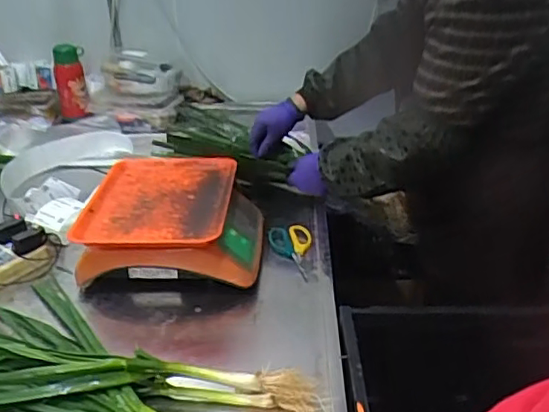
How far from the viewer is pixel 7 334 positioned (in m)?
0.86

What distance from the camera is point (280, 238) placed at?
105.5cm

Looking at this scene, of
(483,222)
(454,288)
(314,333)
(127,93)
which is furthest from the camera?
(127,93)

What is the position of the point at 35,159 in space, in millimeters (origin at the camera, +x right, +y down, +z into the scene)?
(-540, -105, 1325)

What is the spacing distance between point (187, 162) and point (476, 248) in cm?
55.5

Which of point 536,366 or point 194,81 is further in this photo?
point 194,81

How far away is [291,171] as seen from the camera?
1.16m

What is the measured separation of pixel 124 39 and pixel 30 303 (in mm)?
965

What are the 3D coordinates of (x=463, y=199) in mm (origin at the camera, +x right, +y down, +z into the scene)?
(314, -10, 972)

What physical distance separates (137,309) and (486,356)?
1.797 feet

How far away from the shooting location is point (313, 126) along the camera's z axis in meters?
1.37

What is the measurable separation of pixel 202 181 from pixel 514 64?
1.756 feet

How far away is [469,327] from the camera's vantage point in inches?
33.46

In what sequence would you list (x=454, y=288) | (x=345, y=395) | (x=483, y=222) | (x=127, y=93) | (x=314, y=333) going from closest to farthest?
1. (x=345, y=395)
2. (x=314, y=333)
3. (x=483, y=222)
4. (x=454, y=288)
5. (x=127, y=93)

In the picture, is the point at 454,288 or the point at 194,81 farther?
the point at 194,81

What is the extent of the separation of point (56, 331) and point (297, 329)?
354 mm

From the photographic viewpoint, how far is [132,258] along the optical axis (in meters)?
0.90

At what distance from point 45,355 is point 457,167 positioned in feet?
2.13

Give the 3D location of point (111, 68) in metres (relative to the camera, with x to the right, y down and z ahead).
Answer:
(-0.417, -0.350, 1.498)

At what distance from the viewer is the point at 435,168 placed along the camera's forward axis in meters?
0.91

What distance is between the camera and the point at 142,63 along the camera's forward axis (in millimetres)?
1465

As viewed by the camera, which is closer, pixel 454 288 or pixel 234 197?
pixel 234 197

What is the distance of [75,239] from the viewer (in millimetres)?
877
